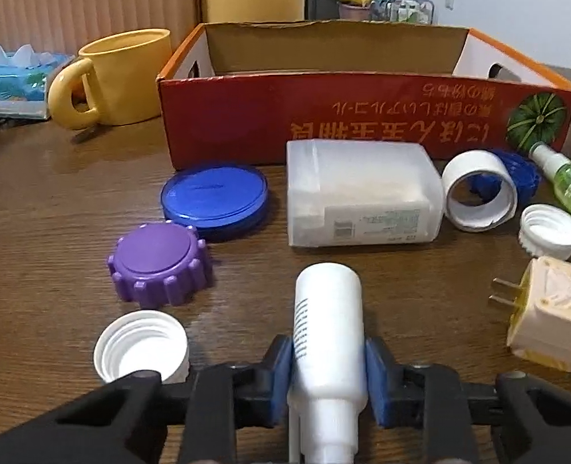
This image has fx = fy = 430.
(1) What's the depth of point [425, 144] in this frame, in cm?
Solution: The camera is 30.5 centimeters from point [425, 144].
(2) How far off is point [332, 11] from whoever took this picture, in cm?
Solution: 274.1 centimeters or so.
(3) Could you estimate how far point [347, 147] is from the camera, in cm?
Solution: The depth is 24.2 centimeters.
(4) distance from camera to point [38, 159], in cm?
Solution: That's 34.6 centimeters.
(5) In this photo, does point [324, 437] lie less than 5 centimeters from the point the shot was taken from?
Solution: No.
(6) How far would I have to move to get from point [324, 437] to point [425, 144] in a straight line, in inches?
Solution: Close to 9.6 inches.
